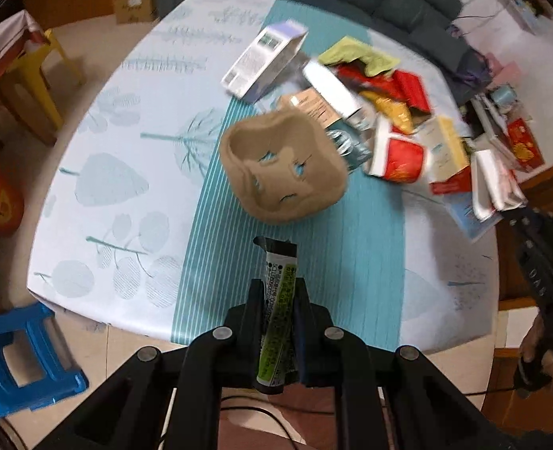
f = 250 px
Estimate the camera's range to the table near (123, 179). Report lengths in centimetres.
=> 20.3
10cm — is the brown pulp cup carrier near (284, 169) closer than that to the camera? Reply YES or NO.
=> NO.
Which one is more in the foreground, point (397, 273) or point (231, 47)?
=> point (397, 273)
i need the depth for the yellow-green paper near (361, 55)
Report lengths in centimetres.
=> 26.7
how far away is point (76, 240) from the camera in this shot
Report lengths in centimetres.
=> 17.5
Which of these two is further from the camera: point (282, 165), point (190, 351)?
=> point (282, 165)
